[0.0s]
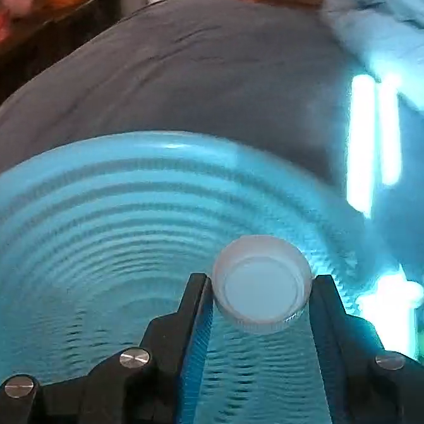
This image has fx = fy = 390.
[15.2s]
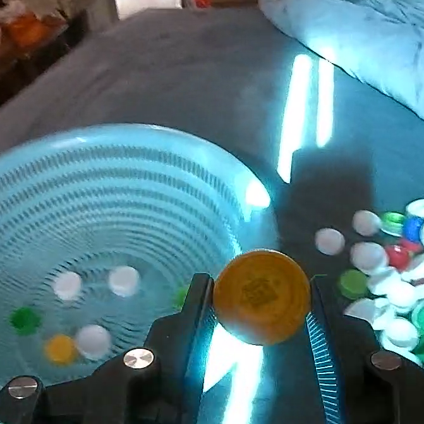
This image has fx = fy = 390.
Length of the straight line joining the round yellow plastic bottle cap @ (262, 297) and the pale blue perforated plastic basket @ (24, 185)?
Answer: ~14.6 inches.
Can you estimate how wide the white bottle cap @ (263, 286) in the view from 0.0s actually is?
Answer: ~1.2 inches.
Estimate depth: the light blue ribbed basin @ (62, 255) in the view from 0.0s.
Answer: ~12.8 inches.
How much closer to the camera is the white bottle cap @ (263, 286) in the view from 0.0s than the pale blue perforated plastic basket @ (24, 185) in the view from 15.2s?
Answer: 10.3 inches.
